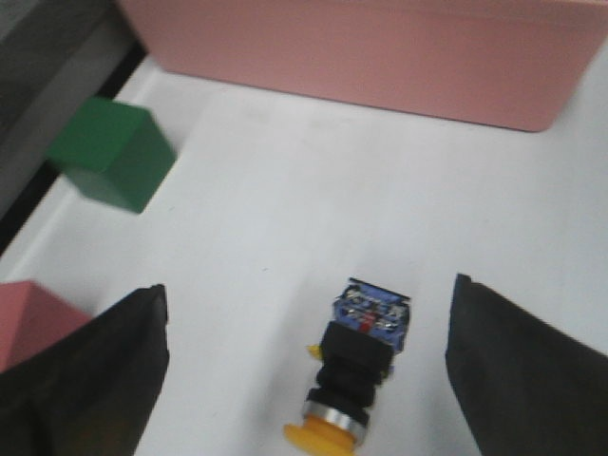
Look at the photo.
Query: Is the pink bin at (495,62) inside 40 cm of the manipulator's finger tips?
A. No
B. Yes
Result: B.
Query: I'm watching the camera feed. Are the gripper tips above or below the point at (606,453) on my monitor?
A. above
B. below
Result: A.
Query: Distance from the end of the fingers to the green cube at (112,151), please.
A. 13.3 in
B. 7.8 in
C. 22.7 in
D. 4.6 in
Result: B.
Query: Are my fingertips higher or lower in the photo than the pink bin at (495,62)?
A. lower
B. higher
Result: A.
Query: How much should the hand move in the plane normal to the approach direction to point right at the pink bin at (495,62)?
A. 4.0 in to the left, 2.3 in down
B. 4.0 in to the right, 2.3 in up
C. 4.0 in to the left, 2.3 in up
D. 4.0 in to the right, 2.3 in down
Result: B.
